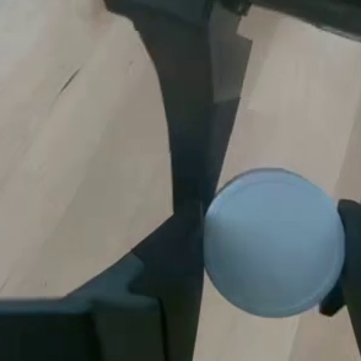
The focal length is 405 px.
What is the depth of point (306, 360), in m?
0.281
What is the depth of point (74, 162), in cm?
30.9
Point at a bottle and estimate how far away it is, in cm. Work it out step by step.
Position in the image: (274, 244)
Edge pixels: (274, 168), (274, 317)
Span in the image = 317 − 168 = 149 px
True span ≈ 3.9 cm
Distance from the camera = focal length × true span ÷ span in the image = 405 × 3.9 ÷ 149 = 10.6 cm
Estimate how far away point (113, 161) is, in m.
0.315
